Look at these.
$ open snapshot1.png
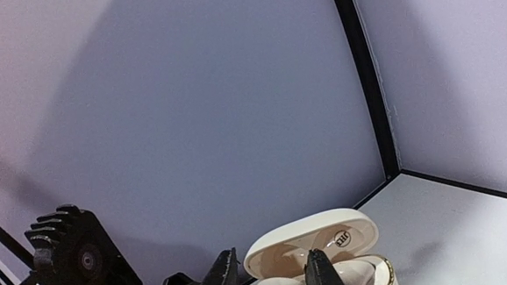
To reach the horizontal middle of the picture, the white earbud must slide left.
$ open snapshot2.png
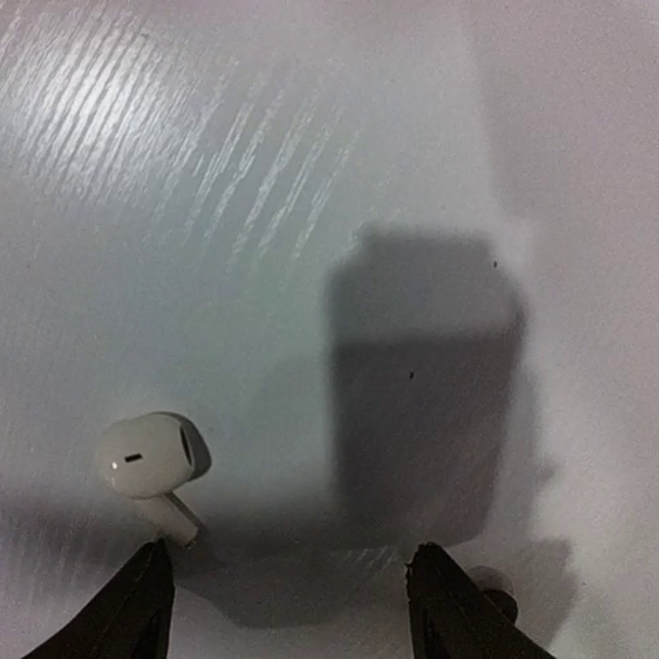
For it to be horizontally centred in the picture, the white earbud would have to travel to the right.
